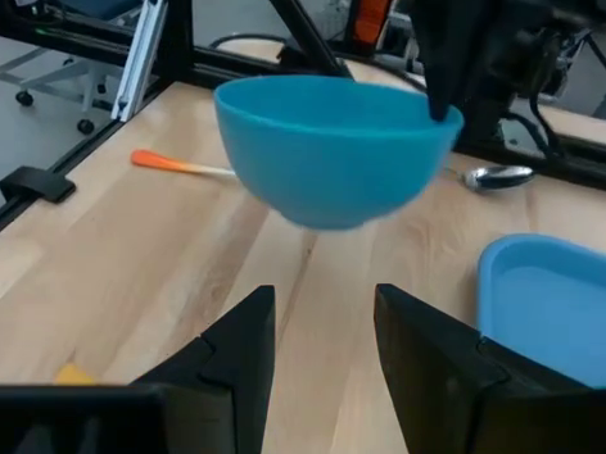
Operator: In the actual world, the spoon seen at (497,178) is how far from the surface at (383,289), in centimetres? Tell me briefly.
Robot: Somewhere around 36.8 cm.
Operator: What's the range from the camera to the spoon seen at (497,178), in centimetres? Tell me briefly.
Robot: 42.2 cm, roughly.
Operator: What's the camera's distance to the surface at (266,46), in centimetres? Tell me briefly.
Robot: 58.6 cm or so.
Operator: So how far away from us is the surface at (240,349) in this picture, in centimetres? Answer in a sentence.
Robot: Its depth is about 6.8 cm.
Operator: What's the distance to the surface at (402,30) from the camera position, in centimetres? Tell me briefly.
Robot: Roughly 193.5 cm from the viewpoint.
